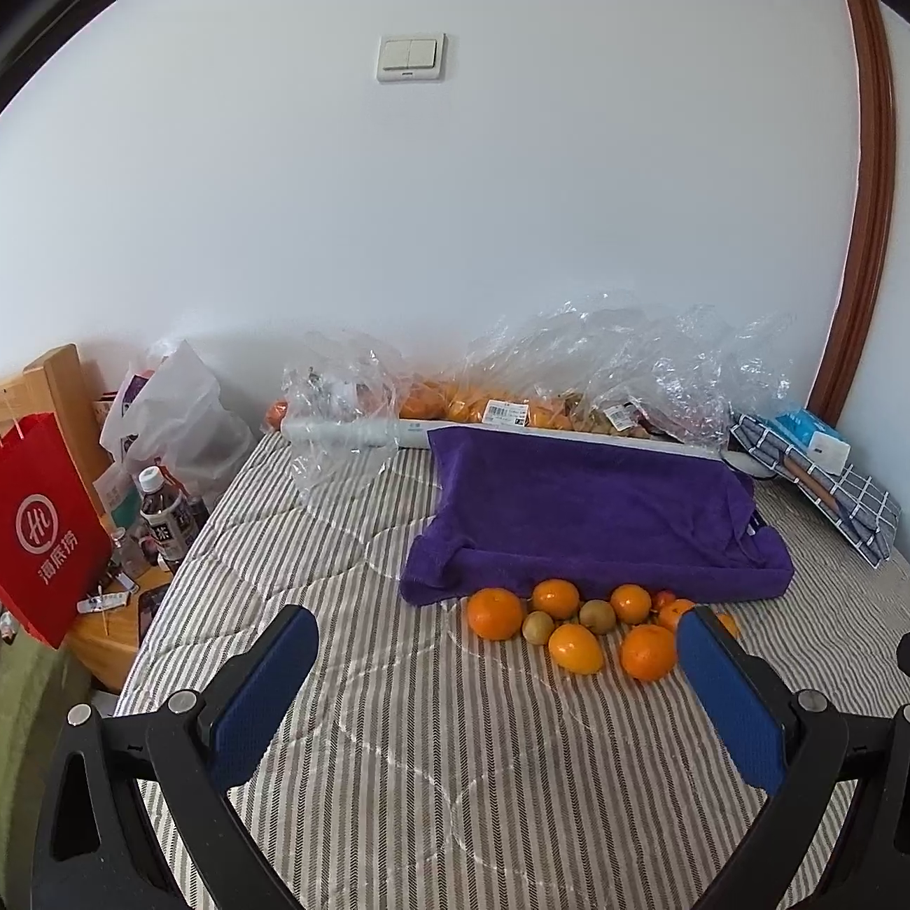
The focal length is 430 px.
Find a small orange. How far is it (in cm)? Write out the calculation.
Position in the image: (558, 598)
Edges: (534, 587), (578, 608)
Size in the image = sqrt((578 - 534)^2 + (608 - 587)^2) = 49 px
Actual size ≈ 3.7 cm
Distance = focal length * actual size / size in the image = 430 * 3.7 / 49 = 32.5 cm
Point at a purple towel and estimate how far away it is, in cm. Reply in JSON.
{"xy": [530, 509], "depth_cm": 42.8}
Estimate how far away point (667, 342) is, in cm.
55.5
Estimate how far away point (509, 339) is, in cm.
58.0
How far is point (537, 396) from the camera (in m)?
0.579
